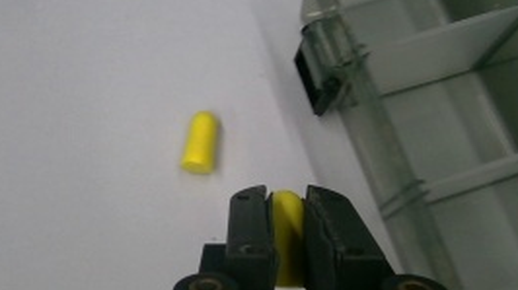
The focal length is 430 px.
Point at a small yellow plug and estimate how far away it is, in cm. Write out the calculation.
Location: (289, 234)
Endpoints: (287, 191), (287, 287)
Size in the image = 287 - 191 = 96 px
Physical size ≈ 2.1 cm
Depth = focal length · physical size / size in the image = 430 · 2.1 / 96 = 9.4 cm
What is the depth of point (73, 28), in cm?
19.2
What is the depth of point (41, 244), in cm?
16.6
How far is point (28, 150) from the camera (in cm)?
17.6
